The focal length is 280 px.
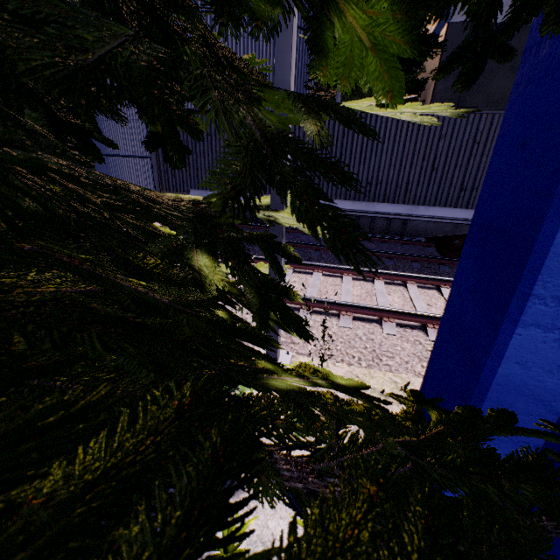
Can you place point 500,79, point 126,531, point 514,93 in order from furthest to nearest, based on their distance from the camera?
point 500,79
point 514,93
point 126,531

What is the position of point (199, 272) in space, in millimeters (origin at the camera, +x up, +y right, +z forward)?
(45, -484, 1676)

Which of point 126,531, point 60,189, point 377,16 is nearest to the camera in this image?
point 126,531

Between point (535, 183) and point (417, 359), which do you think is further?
point (417, 359)

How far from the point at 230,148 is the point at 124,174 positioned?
18.4m

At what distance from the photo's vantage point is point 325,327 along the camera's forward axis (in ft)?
11.8

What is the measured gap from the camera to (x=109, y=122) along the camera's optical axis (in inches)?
601

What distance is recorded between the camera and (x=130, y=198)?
206 centimetres

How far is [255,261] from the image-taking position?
7.81 metres

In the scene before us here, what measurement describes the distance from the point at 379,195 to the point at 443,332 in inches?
257

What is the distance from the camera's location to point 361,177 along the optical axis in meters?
8.23

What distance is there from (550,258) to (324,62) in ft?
5.24

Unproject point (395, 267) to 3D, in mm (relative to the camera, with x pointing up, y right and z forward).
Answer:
(384, 3487, 8484)

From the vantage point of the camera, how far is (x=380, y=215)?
830cm

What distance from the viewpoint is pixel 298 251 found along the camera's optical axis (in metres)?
9.37

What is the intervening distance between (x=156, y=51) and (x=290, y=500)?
1435mm

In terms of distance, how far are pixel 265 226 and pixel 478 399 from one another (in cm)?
1052

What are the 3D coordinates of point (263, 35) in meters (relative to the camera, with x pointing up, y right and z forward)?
(1.18, -0.08, 1.35)

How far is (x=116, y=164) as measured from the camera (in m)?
16.1

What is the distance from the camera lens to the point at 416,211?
318 inches

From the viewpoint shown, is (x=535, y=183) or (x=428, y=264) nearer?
(x=535, y=183)

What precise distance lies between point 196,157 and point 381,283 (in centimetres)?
703
